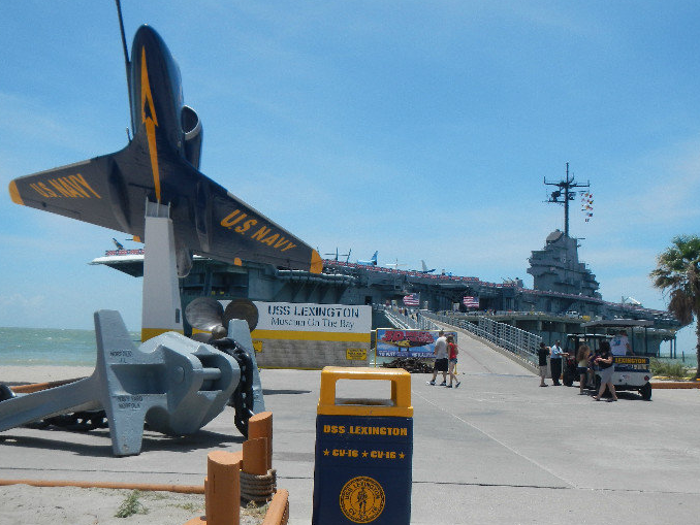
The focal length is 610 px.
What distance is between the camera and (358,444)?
401cm

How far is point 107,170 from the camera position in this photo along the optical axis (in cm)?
1751

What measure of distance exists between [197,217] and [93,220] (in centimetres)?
414

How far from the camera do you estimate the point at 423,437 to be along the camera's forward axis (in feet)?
29.1

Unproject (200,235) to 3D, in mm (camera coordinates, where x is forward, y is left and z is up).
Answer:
(18430, 4466, 804)

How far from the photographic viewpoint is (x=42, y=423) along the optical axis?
28.6 feet

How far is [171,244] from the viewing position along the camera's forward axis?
640 inches

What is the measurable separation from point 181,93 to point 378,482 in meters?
15.2

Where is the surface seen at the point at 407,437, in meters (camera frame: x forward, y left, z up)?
(3.98, -0.37, -1.14)

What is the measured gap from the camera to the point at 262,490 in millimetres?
4616

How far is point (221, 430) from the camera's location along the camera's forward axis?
9178mm

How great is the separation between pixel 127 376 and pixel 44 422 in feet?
6.99

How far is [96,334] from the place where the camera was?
24.0 ft

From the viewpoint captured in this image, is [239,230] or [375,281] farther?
[375,281]

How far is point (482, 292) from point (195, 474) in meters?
61.1

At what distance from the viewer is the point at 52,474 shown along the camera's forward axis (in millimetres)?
5843

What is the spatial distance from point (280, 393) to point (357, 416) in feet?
37.5

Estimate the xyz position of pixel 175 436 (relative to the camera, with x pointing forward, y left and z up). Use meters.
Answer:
(8.32, 2.35, -2.35)

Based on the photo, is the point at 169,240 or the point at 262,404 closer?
the point at 262,404

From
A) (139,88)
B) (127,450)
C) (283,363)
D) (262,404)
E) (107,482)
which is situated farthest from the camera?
(283,363)

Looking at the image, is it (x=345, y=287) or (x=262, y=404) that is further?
(x=345, y=287)

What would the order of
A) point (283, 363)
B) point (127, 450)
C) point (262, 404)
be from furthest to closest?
point (283, 363) → point (262, 404) → point (127, 450)

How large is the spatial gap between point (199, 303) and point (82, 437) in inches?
263
